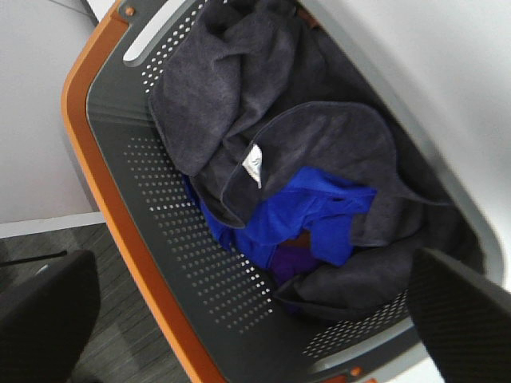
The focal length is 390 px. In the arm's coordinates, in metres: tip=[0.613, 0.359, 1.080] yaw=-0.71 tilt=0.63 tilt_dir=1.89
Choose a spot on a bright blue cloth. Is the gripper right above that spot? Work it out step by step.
Bright blue cloth: pixel (311, 211)
Where the gripper would land: (405, 199)
Gap right in the picture ≈ -0.090 m
Gap up in the picture ≈ -0.019 m
Picture right, in the arm's axes = (cos(yaw), sin(yaw)) = (cos(-0.71), sin(-0.71)) = (0.758, -0.652)
Picture up, in the arm's axes = (-sin(yaw), cos(yaw)) = (0.652, 0.758)
Move = gap right * picture right + gap up * picture up = -0.090 * (0.758, -0.652) + (-0.019) * (0.652, 0.758) = (-0.081, 0.044) m
Target = tip + move = (0.613, 0.359) + (-0.081, 0.044) = (0.532, 0.403) m
Length of the move = sqrt((-0.081)^2 + 0.044^2) = 0.092 m
Lined up (within 0.02 m)? 0.092 >= 0.02, so no
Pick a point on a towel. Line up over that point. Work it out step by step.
Towel: pixel (319, 136)
Where the gripper would land: (405, 199)
Gap right in the picture ≈ -0.084 m
Gap up in the picture ≈ 0.057 m
Picture right, in the arm's axes = (cos(yaw), sin(yaw)) = (cos(-0.71), sin(-0.71)) = (0.758, -0.652)
Picture up, in the arm's axes = (-sin(yaw), cos(yaw)) = (0.652, 0.758)
Move = gap right * picture right + gap up * picture up = -0.084 * (0.758, -0.652) + 0.057 * (0.652, 0.758) = (-0.027, 0.098) m
Target = tip + move = (0.613, 0.359) + (-0.027, 0.098) = (0.586, 0.457) m
Length of the move = sqrt((-0.027)^2 + 0.098^2) = 0.102 m
Lined up before moving (within 0.02 m)? 0.102 >= 0.02, so no
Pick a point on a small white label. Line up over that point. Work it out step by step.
Small white label: pixel (252, 167)
Where the gripper would land: (405, 199)
Gap right in the picture ≈ -0.129 m
Gap up in the picture ≈ 0.025 m
Picture right, in the arm's axes = (cos(yaw), sin(yaw)) = (cos(-0.71), sin(-0.71)) = (0.758, -0.652)
Picture up, in the arm's axes = (-sin(yaw), cos(yaw)) = (0.652, 0.758)
Move = gap right * picture right + gap up * picture up = -0.129 * (0.758, -0.652) + 0.025 * (0.652, 0.758) = (-0.081, 0.103) m
Target = tip + move = (0.613, 0.359) + (-0.081, 0.103) = (0.532, 0.462) m
Length of the move = sqrt((-0.081)^2 + 0.103^2) = 0.131 m
Lined up before moving (within 0.02 m)? 0.131 >= 0.02, so no
